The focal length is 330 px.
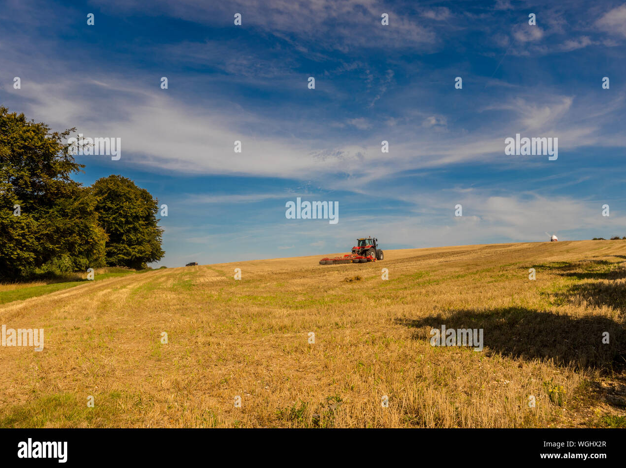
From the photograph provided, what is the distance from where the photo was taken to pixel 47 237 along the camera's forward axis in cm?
3265

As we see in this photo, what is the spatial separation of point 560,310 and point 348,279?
19.6 m

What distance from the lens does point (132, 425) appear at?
20.5 ft

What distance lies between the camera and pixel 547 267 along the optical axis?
28.4 meters

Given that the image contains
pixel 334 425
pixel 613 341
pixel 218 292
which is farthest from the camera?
pixel 218 292

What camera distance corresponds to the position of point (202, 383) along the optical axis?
8.31 m

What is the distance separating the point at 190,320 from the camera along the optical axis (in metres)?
16.0

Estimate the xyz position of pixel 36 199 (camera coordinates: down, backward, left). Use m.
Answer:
(-3.55, -33.80, 28.28)

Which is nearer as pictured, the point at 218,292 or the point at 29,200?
the point at 218,292

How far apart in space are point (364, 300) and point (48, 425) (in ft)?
52.2

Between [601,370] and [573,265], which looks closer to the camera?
[601,370]

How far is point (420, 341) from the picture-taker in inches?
428

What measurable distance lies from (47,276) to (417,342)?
4461 cm

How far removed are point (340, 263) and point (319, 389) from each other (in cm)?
4692

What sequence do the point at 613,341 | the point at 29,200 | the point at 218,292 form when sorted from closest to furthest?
the point at 613,341, the point at 218,292, the point at 29,200

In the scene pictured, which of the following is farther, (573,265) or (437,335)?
(573,265)

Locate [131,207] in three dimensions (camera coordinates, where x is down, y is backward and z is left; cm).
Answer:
(-472, -5826, 3194)

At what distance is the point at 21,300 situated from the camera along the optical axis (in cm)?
2339

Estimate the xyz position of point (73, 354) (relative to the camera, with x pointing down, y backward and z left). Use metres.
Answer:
(4.09, -11.21, 8.13)

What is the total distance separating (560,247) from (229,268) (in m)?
56.5

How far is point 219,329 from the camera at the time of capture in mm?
14307

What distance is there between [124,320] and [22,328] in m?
4.07
